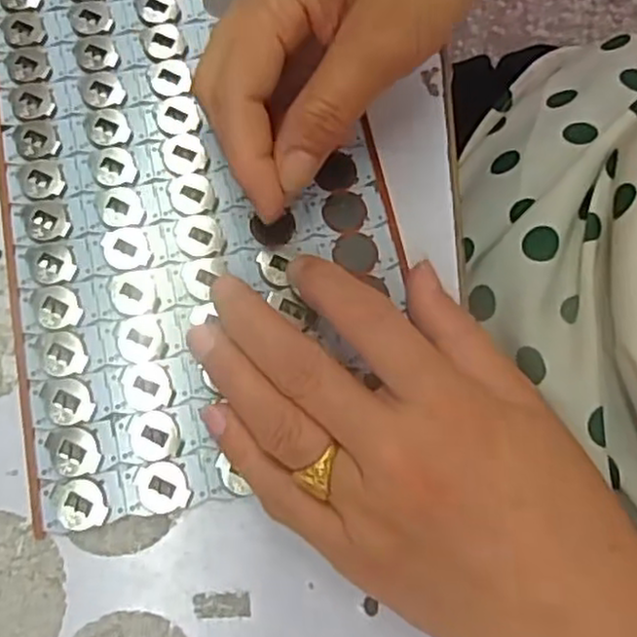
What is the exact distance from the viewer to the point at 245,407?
0.806 ft

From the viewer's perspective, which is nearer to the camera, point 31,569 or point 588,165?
point 31,569

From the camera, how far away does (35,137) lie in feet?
0.896

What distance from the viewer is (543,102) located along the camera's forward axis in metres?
0.379

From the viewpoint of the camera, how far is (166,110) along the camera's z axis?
0.929 feet

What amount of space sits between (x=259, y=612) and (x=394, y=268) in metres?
0.136

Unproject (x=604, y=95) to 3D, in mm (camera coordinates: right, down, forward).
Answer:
(142, -114, 365)

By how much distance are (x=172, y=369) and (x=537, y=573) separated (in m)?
0.136

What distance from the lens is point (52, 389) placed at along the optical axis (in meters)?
0.258

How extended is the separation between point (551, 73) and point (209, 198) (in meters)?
0.226

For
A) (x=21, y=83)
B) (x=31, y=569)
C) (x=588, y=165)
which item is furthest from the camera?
(x=588, y=165)

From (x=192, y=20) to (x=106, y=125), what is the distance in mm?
64

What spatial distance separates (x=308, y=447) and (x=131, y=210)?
117 millimetres

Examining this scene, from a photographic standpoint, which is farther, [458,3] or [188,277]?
[188,277]

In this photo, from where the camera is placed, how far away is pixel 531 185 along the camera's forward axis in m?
0.343

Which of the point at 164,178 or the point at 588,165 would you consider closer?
the point at 164,178

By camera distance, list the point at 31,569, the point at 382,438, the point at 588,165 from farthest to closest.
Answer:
the point at 588,165
the point at 31,569
the point at 382,438

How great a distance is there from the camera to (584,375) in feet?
0.975

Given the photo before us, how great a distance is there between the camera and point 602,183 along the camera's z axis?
0.320 meters

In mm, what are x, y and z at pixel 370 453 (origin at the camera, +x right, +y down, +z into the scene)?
(15, 41, 230)

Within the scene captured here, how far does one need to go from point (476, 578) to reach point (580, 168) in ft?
0.609

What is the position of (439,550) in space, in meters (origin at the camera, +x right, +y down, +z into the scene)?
(0.035, 0.069, 0.232)

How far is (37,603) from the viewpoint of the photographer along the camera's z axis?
25.0cm
